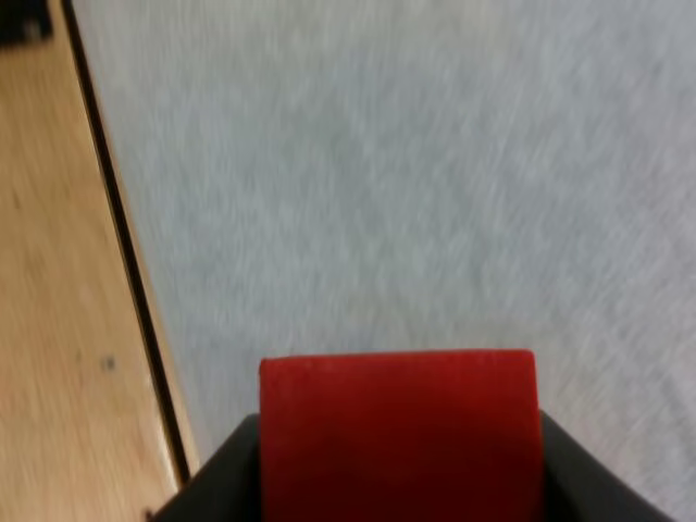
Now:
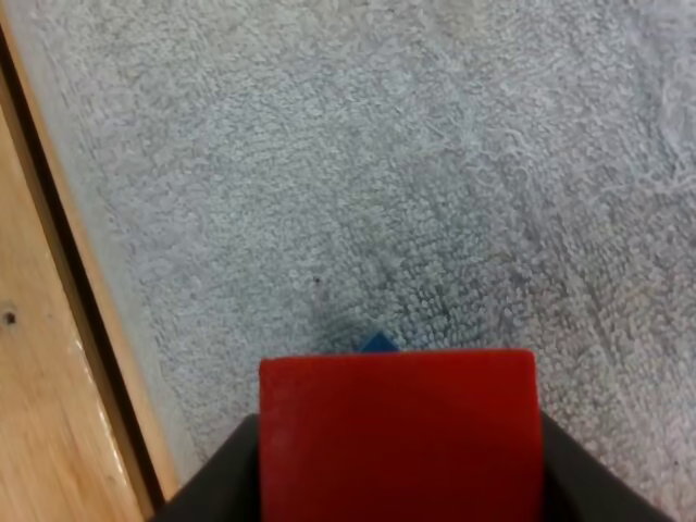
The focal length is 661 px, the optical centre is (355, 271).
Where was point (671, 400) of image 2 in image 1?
hidden
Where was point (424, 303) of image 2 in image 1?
hidden
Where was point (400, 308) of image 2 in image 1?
hidden
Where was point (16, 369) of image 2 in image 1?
[112, 393]
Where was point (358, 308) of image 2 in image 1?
hidden
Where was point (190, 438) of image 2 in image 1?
[208, 439]
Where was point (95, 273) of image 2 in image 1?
[163, 342]
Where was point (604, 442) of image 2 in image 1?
hidden
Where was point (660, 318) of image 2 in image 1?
hidden
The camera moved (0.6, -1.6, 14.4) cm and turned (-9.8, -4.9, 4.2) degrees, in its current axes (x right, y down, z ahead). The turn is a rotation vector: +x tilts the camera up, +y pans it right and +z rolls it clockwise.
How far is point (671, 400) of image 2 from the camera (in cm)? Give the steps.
In image 1: hidden, so can't triangulate
Depth ≈ 17.1 cm
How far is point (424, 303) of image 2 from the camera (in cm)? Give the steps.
In image 1: hidden, so can't triangulate
Depth ≈ 17.3 cm
